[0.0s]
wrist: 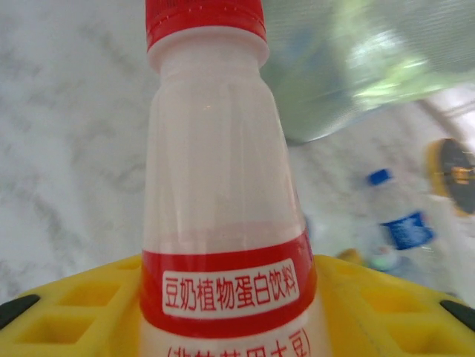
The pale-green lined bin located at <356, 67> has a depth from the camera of 21 cm.
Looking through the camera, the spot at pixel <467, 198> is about 54 cm away.
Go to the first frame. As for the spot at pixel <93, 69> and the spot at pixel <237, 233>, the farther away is the spot at pixel <93, 69>.
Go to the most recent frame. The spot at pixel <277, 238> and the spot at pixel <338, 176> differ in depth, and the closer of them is the spot at pixel <277, 238>.
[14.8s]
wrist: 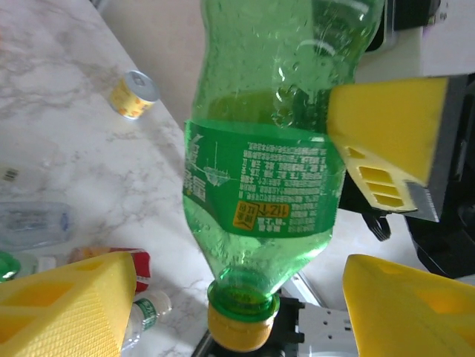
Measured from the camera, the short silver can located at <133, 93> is 53 cm away.
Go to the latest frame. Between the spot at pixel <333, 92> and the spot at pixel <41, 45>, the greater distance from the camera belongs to the spot at pixel <41, 45>.
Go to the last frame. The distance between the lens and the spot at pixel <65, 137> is 46 cm.
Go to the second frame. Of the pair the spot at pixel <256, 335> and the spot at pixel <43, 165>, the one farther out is the spot at pixel <43, 165>.
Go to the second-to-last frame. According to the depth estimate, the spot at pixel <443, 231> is 42 cm from the camera.
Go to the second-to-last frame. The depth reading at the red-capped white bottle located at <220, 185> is 6 cm.
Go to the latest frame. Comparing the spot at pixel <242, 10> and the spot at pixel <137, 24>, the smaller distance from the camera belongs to the spot at pixel <242, 10>.
